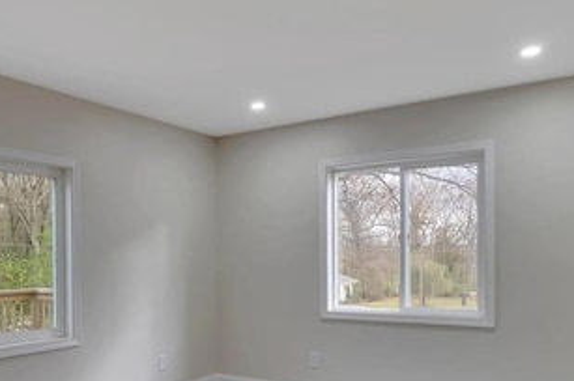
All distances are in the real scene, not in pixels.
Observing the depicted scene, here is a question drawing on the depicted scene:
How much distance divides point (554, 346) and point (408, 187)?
153 cm

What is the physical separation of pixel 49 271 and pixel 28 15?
1825mm

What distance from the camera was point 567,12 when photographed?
290 centimetres

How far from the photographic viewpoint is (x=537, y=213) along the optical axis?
12.7 ft

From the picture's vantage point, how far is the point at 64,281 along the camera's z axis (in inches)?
144

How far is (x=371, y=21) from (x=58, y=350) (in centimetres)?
284

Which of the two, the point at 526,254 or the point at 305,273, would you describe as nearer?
the point at 526,254

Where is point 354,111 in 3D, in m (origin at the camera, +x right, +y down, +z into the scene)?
(0.51, -0.62, 4.55)

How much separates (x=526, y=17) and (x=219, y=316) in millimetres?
3470

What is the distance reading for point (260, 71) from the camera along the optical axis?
11.6ft

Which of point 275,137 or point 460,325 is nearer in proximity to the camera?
point 460,325

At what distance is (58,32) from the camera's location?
278cm

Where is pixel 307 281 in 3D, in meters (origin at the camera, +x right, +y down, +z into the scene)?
(0.16, 0.81, 4.63)

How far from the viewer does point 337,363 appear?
4.41 m

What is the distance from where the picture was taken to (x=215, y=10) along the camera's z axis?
266 centimetres

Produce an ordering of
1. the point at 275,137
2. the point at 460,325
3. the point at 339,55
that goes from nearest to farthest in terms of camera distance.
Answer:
the point at 339,55
the point at 460,325
the point at 275,137

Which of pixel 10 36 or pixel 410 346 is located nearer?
pixel 10 36

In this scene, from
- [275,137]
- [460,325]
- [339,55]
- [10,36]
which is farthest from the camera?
[275,137]

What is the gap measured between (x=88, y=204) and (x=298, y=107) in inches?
70.7

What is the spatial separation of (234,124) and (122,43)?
6.22ft

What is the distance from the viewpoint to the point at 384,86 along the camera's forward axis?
395 centimetres

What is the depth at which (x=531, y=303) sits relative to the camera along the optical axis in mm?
3805

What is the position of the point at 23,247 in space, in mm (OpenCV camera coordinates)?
(-1823, 391, 3453)
